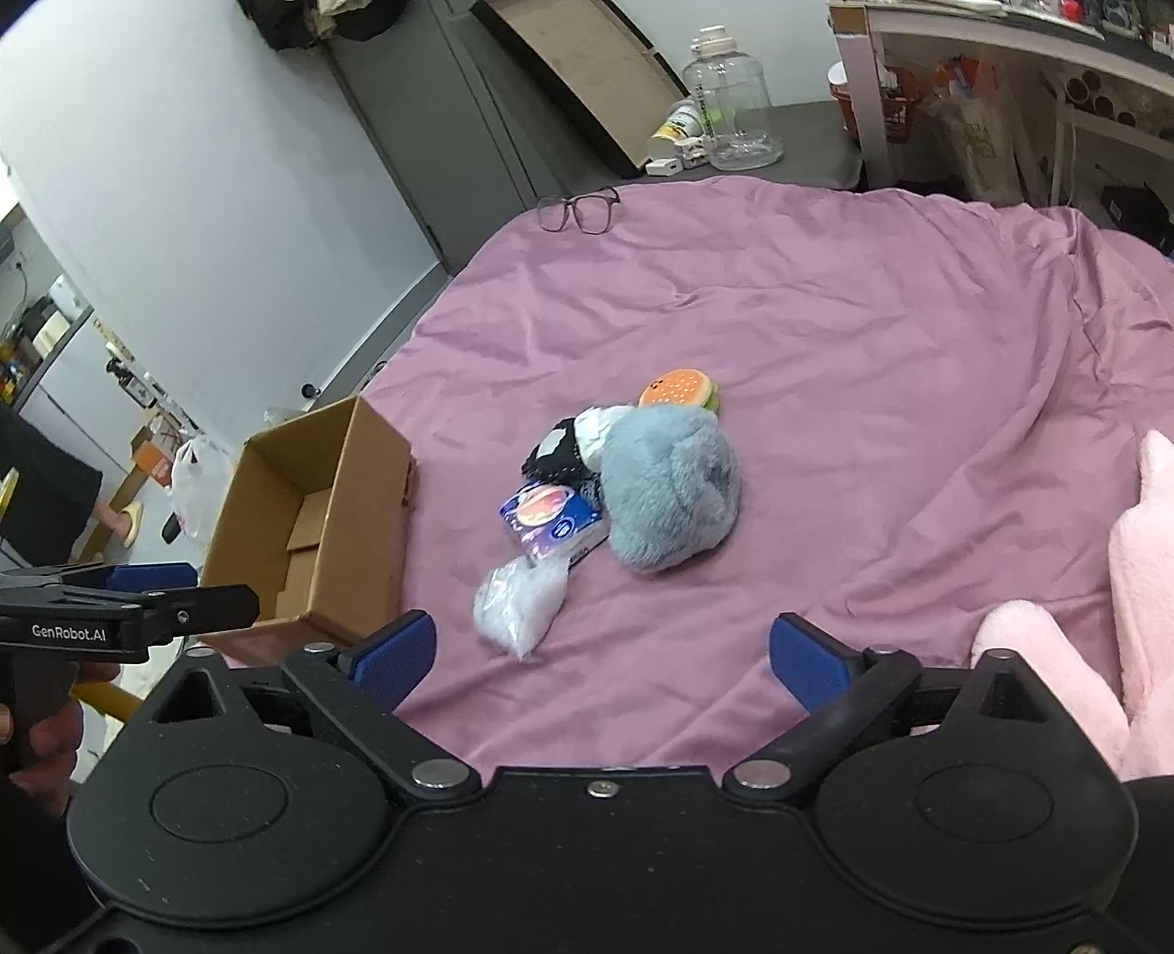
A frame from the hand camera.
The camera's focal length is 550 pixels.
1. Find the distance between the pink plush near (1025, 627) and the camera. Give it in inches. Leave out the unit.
8.0
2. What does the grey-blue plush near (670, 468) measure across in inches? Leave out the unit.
3.2
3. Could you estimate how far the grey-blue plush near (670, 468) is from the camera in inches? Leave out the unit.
11.2
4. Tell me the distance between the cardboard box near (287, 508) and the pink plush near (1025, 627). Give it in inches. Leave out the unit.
23.3
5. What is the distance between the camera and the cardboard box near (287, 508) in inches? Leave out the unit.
19.0
